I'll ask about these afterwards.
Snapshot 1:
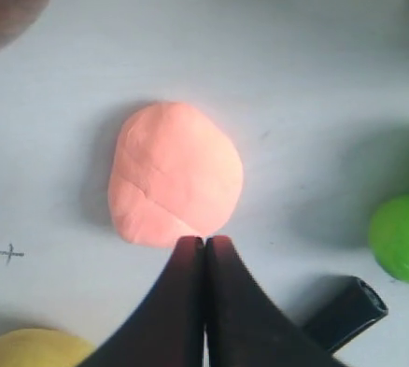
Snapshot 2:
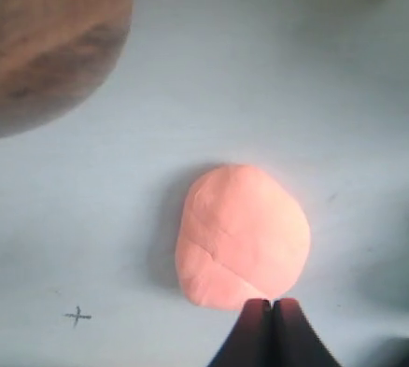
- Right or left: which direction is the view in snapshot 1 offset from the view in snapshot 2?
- Right
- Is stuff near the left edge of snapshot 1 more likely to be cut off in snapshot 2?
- No
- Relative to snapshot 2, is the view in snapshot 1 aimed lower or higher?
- Lower
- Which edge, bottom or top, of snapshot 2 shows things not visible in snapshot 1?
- Top
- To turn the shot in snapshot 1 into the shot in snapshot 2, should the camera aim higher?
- Yes
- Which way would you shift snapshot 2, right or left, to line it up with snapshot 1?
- Left
